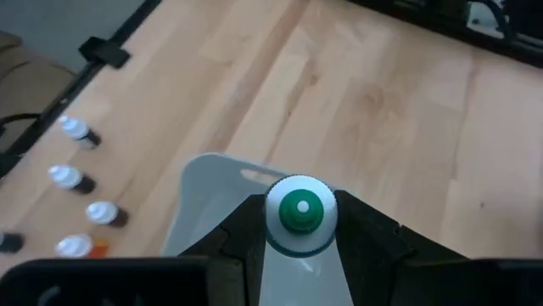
Operator: For the grey tray @ (204, 184) and the green bottle @ (300, 212), whose distance to the camera is larger?
Robot: The grey tray
Operator: Compute the depth of pixel (484, 207) in camera coordinates.
Robot: 28.4 cm
Operator: Along the viewing direction, how far away is pixel (121, 78)?
Robot: 32.3 cm
Operator: Which object has the greater depth, pixel (257, 111) or pixel (346, 218)?
Robot: Pixel (257, 111)
